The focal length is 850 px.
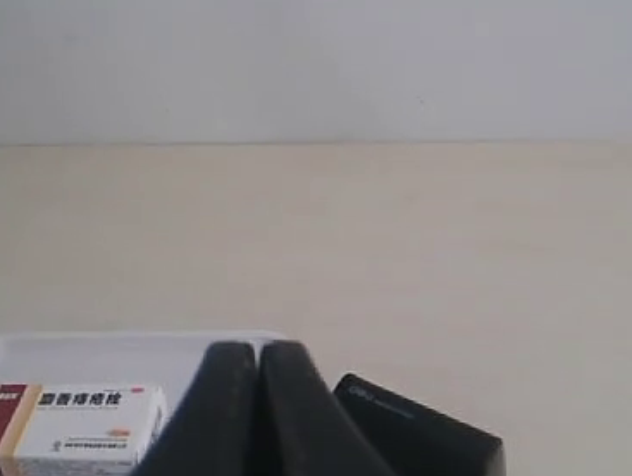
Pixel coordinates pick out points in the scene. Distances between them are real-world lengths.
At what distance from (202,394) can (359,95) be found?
70.3 centimetres

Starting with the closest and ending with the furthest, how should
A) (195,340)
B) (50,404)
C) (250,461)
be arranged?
(250,461) → (50,404) → (195,340)

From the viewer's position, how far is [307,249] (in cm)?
71.1

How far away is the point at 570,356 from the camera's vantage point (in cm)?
59.0

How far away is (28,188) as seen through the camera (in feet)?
2.776

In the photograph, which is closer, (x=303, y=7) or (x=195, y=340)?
(x=195, y=340)

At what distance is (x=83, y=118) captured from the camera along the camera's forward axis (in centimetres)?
86.7

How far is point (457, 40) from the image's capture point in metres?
0.729

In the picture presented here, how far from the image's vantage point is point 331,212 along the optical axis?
74.3cm

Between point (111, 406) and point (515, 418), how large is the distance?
0.858 ft

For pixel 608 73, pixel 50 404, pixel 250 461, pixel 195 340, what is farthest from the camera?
pixel 608 73

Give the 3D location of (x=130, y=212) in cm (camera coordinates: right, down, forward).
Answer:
(-17.4, -2.3, 78.7)

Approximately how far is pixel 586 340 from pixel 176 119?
447mm

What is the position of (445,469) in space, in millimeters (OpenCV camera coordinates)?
(68, 122, 470)

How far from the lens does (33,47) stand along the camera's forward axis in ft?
2.679

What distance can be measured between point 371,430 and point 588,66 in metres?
0.394

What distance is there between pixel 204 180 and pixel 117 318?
186 millimetres

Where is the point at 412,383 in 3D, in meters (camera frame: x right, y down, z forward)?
(0.064, 0.097, 0.589)

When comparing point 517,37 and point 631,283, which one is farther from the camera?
point 517,37

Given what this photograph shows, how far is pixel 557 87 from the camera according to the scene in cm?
74.1

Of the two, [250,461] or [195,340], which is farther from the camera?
[195,340]

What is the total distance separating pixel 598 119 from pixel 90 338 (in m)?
0.467

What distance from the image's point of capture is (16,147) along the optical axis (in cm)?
91.2
